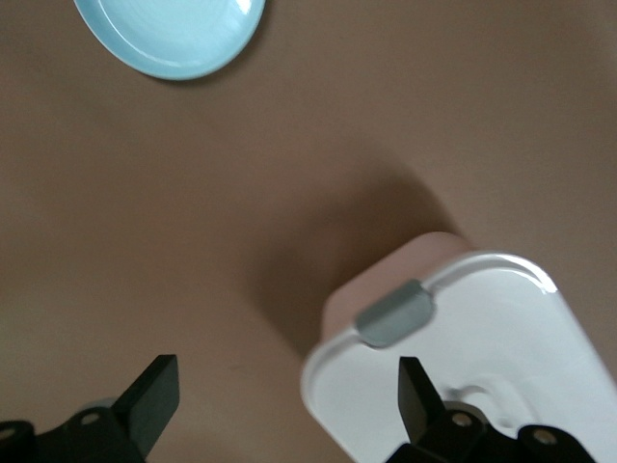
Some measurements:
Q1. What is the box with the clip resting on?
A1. The box is resting on a plain flat surface.

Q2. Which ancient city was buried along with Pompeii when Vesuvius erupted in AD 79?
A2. Herculaneum

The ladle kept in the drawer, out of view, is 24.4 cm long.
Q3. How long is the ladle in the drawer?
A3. 24.4 cm

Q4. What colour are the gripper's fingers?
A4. Black

Q5. please estimate depth for the white box at <481, 367>
Measure in metres. Round it. Digits only.
A5. 0.32

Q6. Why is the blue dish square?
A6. The blue dish isn't square; its visible edge is rounded.

